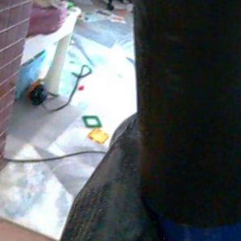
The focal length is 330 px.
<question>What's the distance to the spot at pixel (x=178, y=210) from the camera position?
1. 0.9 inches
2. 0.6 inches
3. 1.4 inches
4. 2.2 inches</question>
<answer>4</answer>
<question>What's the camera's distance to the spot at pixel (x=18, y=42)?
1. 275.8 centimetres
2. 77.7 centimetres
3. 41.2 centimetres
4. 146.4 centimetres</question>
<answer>2</answer>
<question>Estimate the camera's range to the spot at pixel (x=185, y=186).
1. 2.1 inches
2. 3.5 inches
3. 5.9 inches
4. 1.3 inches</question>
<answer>1</answer>
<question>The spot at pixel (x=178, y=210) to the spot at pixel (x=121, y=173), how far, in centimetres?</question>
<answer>1.4 centimetres</answer>
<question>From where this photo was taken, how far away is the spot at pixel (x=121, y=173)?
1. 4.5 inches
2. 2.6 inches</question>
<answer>2</answer>
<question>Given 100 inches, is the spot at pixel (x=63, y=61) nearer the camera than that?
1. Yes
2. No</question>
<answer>1</answer>
